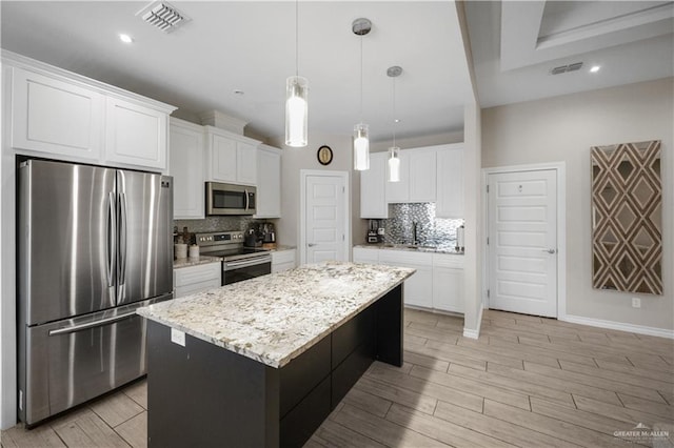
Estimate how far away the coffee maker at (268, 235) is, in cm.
456.6
